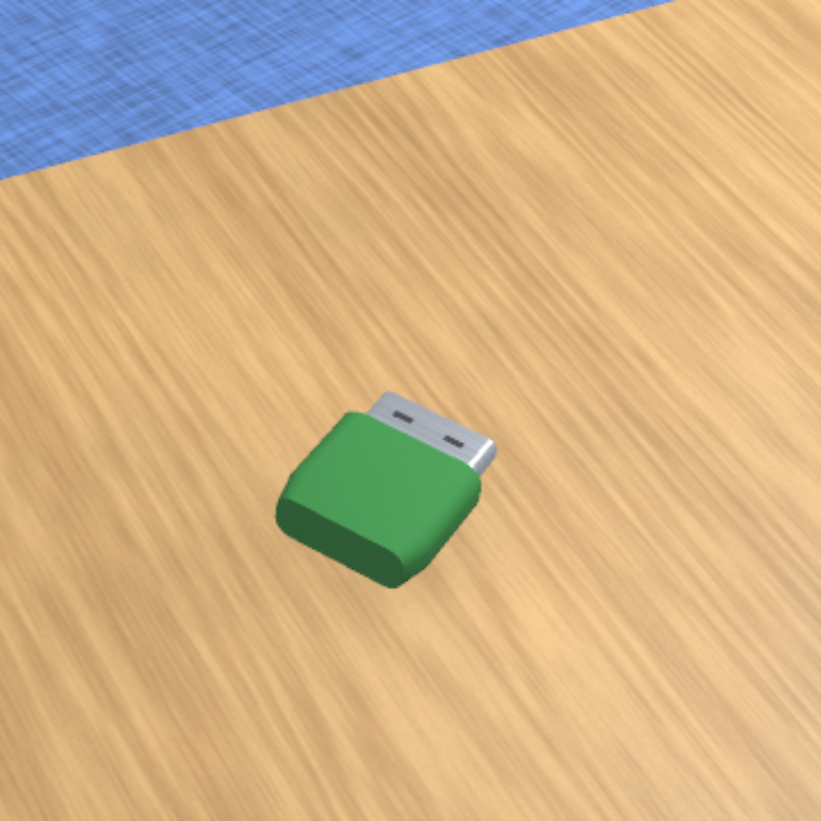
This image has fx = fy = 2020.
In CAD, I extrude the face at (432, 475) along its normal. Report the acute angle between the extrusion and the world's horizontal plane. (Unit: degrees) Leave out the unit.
90
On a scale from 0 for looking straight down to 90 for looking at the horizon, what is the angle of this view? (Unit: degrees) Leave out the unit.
46
